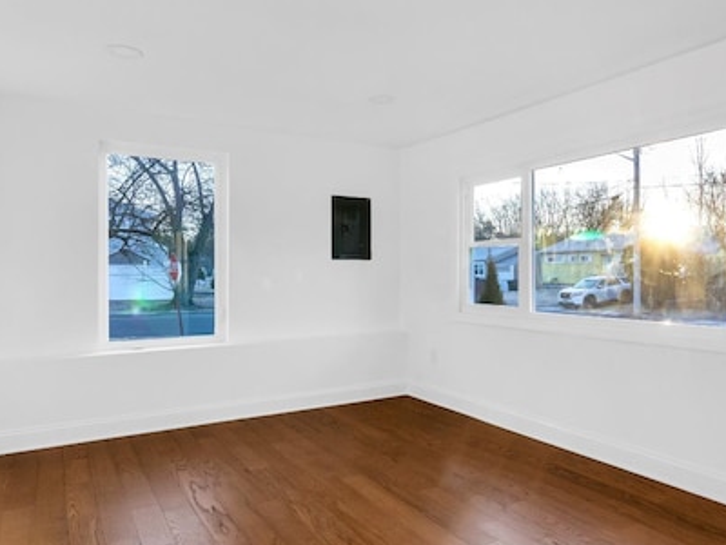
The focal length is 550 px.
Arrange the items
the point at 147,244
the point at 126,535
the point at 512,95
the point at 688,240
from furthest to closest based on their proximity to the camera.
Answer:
the point at 147,244, the point at 512,95, the point at 688,240, the point at 126,535

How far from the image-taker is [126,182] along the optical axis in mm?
4407

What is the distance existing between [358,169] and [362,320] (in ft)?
4.83

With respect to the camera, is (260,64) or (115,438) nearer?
(260,64)

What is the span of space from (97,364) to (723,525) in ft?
13.2

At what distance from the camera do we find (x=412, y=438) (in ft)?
13.3

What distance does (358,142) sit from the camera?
528 cm

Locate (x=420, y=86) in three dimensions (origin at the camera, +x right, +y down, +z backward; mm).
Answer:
(385, -1241, -3619)

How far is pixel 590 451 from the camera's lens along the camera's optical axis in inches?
140

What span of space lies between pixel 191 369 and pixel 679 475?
3476mm

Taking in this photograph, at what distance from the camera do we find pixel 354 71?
336 centimetres

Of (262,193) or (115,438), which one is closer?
(115,438)

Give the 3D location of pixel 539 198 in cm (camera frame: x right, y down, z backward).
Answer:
(136, -57, -414)

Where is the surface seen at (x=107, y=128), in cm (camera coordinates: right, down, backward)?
(-193, -110, -423)

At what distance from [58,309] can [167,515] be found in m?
1.98

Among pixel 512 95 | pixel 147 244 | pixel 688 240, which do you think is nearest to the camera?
pixel 688 240

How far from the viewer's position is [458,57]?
3113 mm

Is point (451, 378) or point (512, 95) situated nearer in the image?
point (512, 95)

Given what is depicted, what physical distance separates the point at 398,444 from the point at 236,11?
2.92 metres

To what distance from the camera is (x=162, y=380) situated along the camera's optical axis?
4.34 meters

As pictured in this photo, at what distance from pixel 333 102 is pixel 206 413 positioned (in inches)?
104

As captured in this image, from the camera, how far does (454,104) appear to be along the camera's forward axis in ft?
13.2

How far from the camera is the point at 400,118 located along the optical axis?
14.5 feet
